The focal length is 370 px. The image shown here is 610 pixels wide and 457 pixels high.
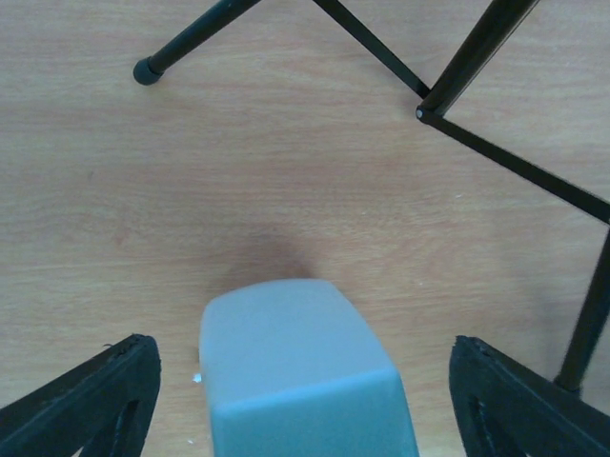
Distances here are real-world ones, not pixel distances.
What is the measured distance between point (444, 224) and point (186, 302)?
0.672 ft

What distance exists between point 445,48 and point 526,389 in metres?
0.353

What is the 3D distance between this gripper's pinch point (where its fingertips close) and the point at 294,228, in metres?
0.190

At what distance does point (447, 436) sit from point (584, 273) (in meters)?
0.171

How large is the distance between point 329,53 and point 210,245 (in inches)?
7.80

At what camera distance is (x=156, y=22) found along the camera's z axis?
32.1 cm

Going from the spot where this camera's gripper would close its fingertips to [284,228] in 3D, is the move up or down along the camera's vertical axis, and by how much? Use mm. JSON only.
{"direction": "up", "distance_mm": 31}

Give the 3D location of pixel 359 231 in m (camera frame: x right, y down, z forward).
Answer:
(0.044, 0.005, 0.287)

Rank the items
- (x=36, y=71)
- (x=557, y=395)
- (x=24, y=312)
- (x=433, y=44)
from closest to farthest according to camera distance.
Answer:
(x=557, y=395) < (x=24, y=312) < (x=36, y=71) < (x=433, y=44)

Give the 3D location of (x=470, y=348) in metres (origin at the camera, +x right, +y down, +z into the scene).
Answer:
(0.039, 0.028, 0.085)

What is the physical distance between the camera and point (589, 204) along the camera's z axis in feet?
0.606

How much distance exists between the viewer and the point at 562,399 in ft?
0.203

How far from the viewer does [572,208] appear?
31.1 centimetres

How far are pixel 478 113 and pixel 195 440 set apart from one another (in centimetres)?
33.9

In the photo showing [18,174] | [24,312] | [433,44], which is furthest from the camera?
[433,44]

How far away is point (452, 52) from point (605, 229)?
203 millimetres

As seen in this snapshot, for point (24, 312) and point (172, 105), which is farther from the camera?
point (172, 105)

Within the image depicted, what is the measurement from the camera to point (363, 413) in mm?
72

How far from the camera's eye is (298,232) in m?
0.282

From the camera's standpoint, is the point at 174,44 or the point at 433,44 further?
the point at 433,44

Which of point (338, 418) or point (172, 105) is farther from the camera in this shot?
point (172, 105)

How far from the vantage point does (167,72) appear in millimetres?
308

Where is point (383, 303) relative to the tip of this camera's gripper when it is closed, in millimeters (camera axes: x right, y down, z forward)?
(59, 23, 179)

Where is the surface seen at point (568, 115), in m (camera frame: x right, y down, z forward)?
(0.243, -0.100, 0.337)

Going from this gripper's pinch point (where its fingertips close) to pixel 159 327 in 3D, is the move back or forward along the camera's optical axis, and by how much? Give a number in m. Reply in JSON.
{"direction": "forward", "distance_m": 0.159}

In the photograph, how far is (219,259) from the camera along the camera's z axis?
271 millimetres

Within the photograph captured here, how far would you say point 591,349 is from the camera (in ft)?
0.731
